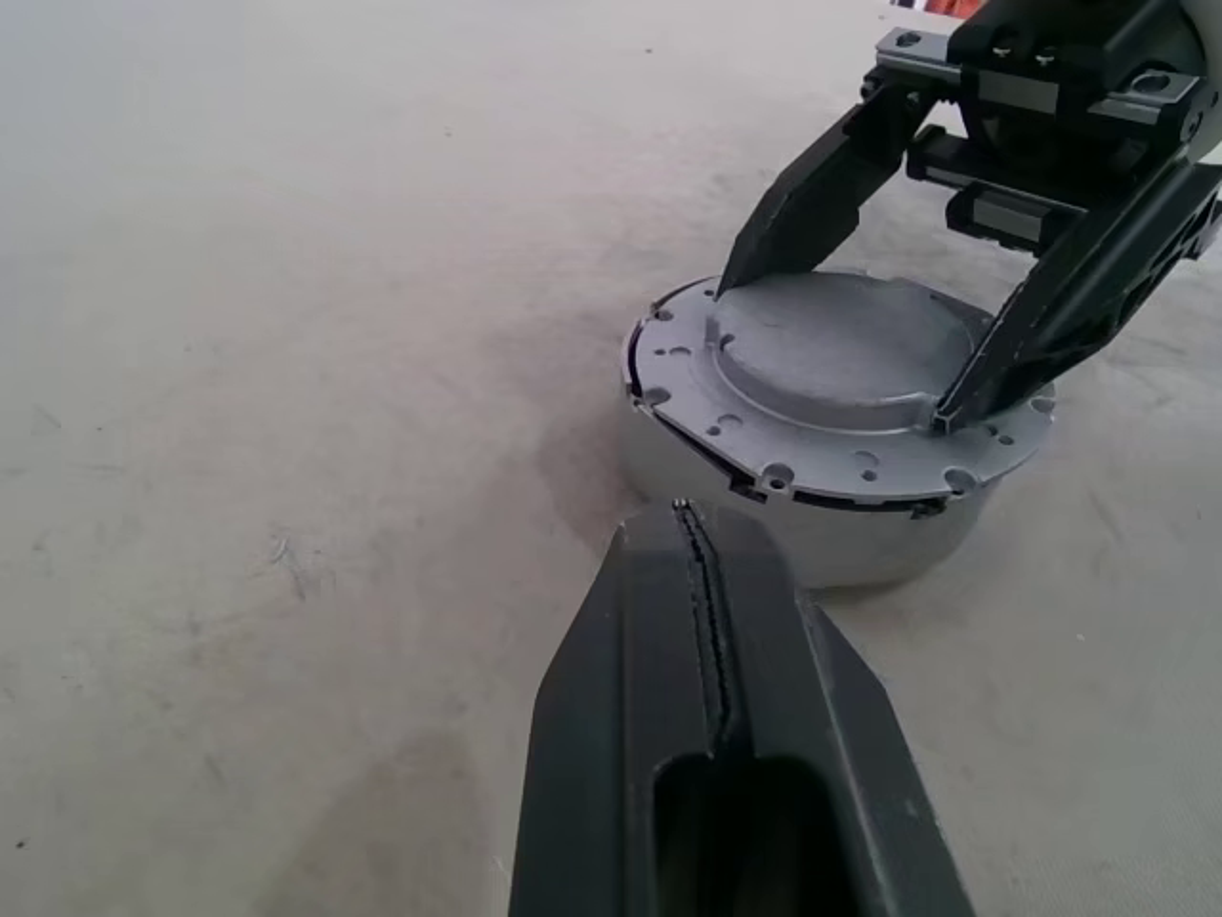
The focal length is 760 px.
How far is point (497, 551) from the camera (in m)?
0.163
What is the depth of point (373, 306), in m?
0.226
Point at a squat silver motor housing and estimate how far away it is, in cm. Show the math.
Pixel: (783, 396)
Opposite edges: (623, 430), (1047, 430)
Size in the image = 1047 − 623 = 424 px
True size ≈ 9.0 cm
Distance from the camera = focal length × true size / size in the image = 760 × 9.0 / 424 = 16.1 cm
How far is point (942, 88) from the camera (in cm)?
18.2
